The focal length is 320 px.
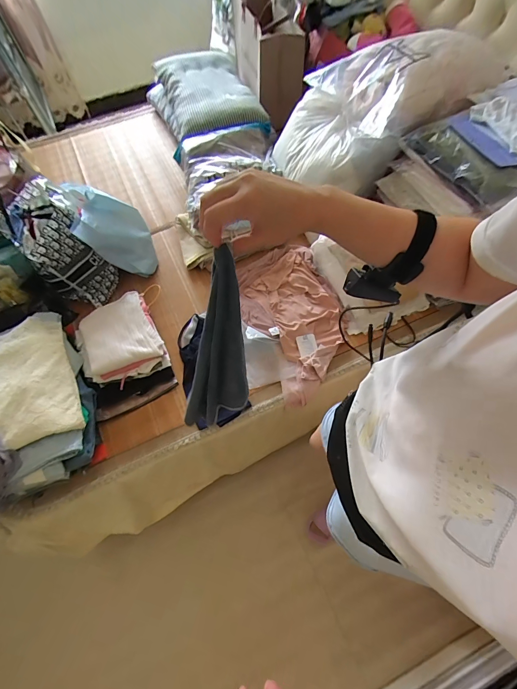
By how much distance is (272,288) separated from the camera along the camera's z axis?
1.202m

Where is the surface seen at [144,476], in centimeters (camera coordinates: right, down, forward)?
(-34.7, 40.7, 94.7)

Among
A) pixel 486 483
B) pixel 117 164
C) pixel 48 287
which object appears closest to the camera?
pixel 486 483

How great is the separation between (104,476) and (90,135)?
70.32 inches

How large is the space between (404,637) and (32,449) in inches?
53.67

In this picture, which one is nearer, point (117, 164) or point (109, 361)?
point (109, 361)

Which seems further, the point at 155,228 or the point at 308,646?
the point at 155,228

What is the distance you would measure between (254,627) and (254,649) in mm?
63

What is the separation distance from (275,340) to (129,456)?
0.581 m

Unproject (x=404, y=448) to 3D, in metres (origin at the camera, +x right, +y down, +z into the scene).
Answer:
(0.165, 0.119, 0.352)

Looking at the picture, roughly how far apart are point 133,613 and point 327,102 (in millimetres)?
1996

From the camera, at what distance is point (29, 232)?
105.9 centimetres

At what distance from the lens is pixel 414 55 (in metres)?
1.044

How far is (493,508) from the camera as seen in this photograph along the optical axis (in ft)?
0.778

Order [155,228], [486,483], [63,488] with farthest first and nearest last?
1. [155,228]
2. [63,488]
3. [486,483]

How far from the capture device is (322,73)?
1.212 m

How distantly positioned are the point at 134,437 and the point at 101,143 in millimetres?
1643

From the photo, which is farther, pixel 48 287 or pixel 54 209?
pixel 48 287

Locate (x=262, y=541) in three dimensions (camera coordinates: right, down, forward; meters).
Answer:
(0.016, 0.802, 1.236)

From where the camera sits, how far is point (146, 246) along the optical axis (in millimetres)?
1272

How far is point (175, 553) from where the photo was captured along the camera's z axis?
119.7cm

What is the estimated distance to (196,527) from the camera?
48.66 inches

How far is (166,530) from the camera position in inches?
48.08
